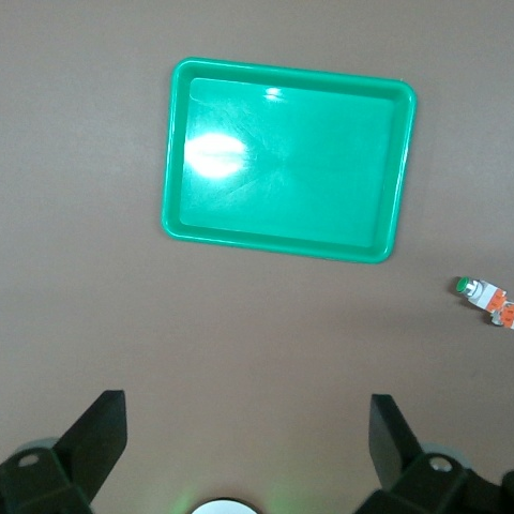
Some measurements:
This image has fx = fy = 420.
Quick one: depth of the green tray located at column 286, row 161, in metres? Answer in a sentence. Its depth is about 0.605 m.
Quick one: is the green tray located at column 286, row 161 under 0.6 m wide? yes
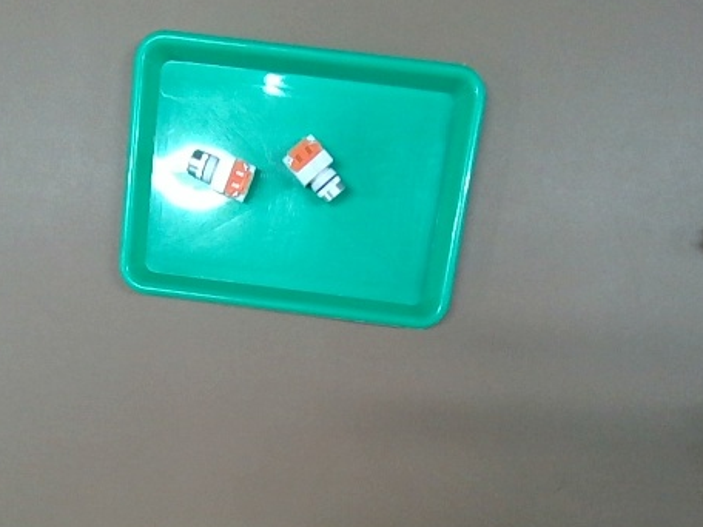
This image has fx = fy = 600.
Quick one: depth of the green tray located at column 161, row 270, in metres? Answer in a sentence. Its depth is about 0.635 m.
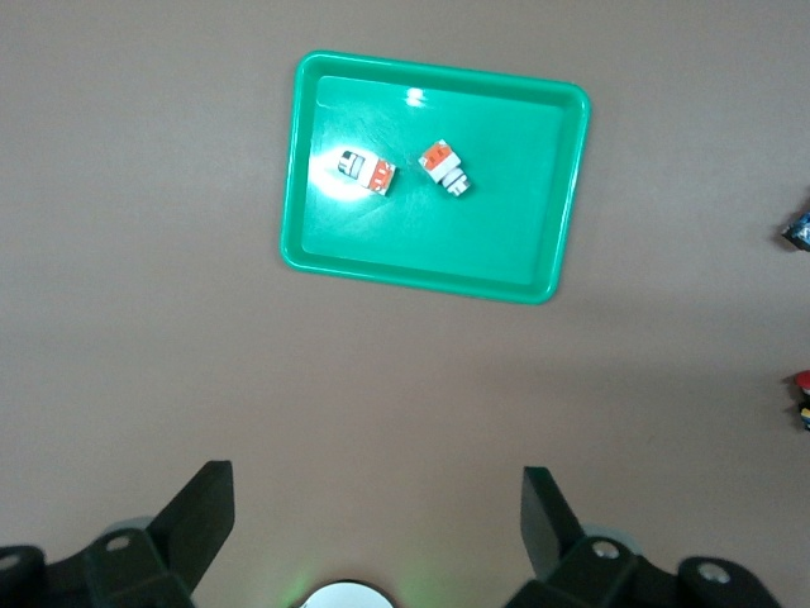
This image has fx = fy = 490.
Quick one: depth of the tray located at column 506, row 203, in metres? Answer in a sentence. Its depth is about 0.594 m.
